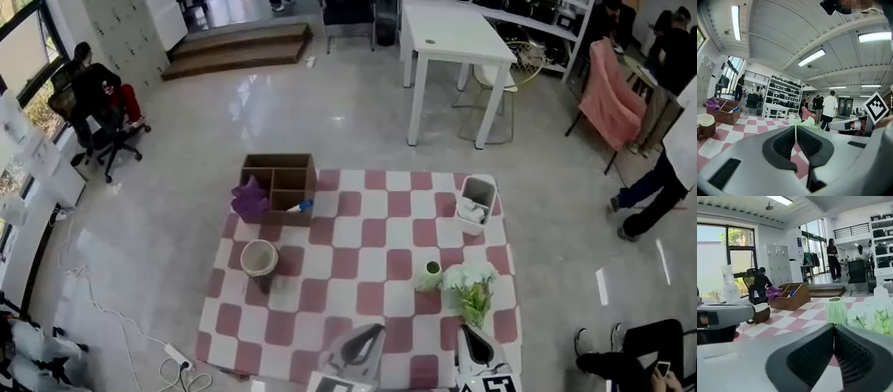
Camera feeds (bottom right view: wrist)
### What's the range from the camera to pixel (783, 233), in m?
4.039 m

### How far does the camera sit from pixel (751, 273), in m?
2.529 m

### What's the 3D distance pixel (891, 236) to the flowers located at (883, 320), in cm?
265.7 cm

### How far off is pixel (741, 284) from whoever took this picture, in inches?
137.7 in

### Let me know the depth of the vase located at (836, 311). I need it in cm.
21.6 cm

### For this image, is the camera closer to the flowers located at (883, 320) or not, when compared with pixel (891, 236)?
Yes

